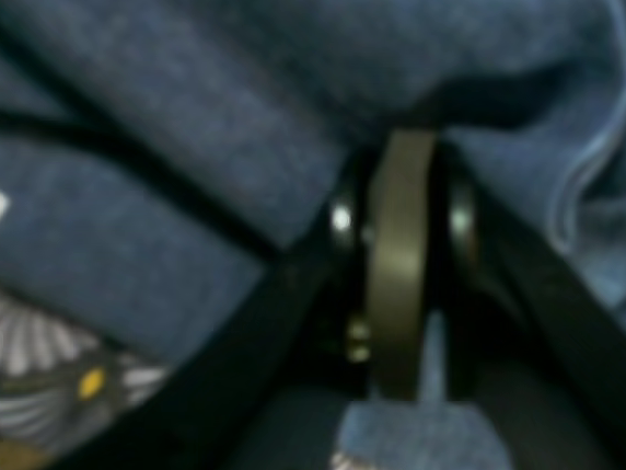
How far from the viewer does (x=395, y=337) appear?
89 millimetres

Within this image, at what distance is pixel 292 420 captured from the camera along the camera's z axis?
2.90 inches

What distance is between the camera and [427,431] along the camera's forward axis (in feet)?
0.422

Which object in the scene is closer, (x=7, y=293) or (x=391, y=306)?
(x=391, y=306)

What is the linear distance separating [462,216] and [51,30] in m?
0.069

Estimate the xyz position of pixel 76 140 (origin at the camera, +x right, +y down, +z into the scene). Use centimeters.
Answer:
(-4.1, -1.7, 11.8)

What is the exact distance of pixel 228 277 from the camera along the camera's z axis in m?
0.119

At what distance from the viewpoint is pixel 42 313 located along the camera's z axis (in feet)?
0.419

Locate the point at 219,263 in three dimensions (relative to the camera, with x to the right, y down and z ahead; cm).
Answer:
(-1.7, 0.5, 11.8)

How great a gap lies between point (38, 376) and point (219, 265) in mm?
43

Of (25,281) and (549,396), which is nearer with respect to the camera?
(549,396)

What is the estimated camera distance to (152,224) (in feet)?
0.390

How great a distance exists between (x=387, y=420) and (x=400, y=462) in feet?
0.034

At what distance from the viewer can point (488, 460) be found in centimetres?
13.0

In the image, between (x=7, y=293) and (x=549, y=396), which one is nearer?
(x=549, y=396)

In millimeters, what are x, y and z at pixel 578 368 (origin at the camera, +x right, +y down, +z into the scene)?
(29, 15, 62)

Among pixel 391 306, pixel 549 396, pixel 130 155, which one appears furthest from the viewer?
pixel 130 155

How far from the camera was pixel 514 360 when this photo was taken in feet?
0.254

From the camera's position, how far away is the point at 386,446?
129 mm

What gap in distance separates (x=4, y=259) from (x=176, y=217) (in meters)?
0.031

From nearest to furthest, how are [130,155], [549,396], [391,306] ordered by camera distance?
[549,396] → [391,306] → [130,155]

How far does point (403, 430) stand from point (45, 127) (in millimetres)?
91

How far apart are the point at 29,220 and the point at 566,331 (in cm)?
9.6
